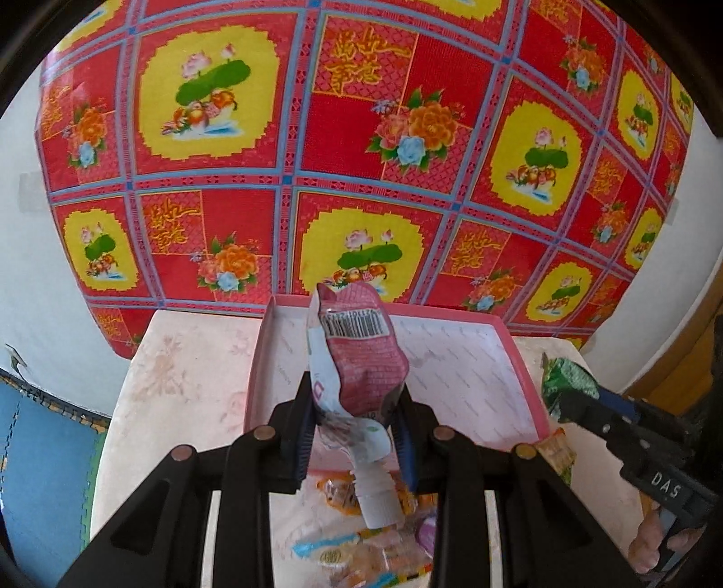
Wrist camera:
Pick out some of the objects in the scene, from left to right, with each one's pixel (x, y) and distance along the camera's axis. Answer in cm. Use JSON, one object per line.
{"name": "purple candy", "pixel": [425, 534], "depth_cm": 14.6}
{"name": "clear plastic snack package", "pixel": [555, 448], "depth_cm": 19.8}

